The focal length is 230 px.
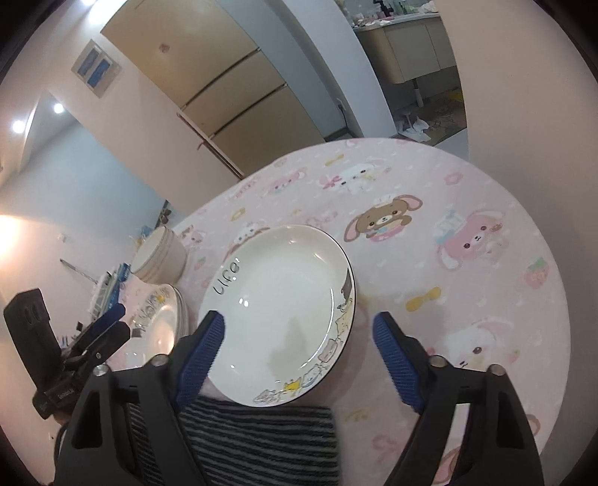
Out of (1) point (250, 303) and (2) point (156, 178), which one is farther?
(2) point (156, 178)

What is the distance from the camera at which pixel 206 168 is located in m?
1.73

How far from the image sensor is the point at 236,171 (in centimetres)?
155.3

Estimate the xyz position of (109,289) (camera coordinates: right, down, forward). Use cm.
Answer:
(-67.8, 13.5, 60.5)

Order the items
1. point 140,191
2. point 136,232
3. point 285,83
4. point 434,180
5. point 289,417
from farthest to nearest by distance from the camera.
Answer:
point 140,191, point 136,232, point 285,83, point 434,180, point 289,417

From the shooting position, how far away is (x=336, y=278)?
0.23m

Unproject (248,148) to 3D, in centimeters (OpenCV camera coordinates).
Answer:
(-28.7, -59.2, 120.0)

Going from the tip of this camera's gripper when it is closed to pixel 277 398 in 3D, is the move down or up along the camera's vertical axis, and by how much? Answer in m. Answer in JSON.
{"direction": "down", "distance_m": 0.091}

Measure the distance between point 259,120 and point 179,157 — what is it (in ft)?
3.05

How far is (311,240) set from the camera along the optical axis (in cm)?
25.8

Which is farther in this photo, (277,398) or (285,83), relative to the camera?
(285,83)

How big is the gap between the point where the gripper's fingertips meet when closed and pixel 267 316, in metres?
0.14

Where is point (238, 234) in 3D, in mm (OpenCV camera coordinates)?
(-104, -30, 383)

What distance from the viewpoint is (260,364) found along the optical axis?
0.22 m

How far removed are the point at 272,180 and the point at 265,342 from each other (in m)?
0.30

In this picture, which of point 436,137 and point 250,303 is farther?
point 436,137

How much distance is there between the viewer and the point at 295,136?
46.82 inches

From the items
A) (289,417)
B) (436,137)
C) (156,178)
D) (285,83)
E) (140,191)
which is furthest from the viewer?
(140,191)

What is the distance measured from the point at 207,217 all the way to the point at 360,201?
0.35 metres

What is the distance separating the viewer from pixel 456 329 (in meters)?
0.15

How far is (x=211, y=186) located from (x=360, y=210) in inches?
74.02

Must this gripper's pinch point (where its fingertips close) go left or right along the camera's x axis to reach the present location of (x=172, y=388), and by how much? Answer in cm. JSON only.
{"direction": "left", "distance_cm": 4.4}

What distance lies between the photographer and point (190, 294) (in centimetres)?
36.8

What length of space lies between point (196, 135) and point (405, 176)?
150.1cm

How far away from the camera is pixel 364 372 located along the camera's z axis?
0.17 metres

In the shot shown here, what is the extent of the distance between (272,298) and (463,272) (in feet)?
0.69

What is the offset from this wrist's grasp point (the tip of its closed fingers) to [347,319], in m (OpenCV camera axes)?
(0.039, 0.019, 0.051)
